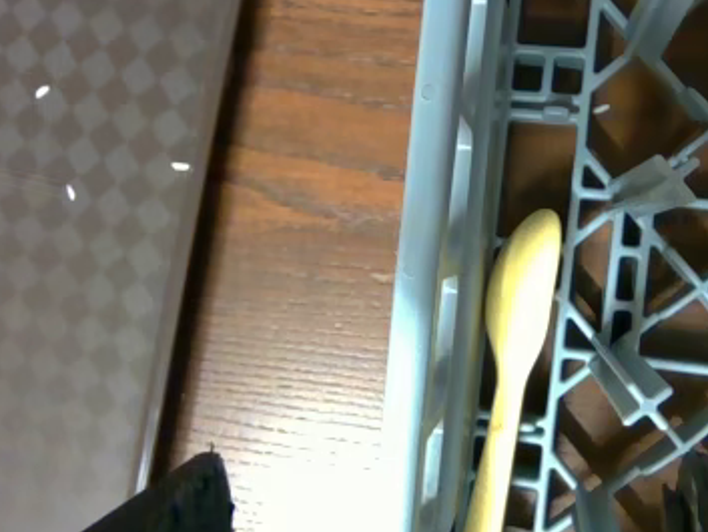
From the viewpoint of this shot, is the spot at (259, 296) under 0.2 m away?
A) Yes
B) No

B) No

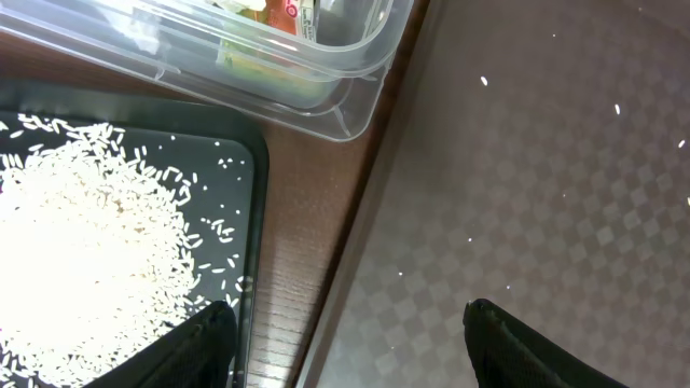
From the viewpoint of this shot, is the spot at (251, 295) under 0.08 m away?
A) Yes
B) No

B) No

